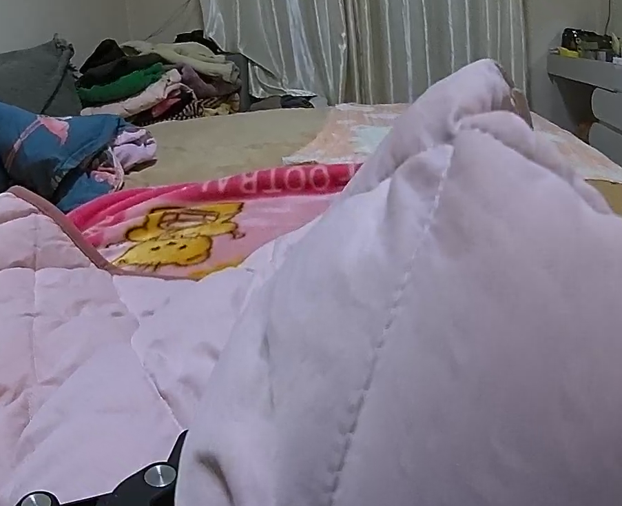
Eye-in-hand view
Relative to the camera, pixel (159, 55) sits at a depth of 83 inches.
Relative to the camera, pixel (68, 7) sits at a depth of 78 inches.
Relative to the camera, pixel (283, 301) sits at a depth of 3 inches.
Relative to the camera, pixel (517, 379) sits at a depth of 2 inches.
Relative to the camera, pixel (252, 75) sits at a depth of 102 inches.
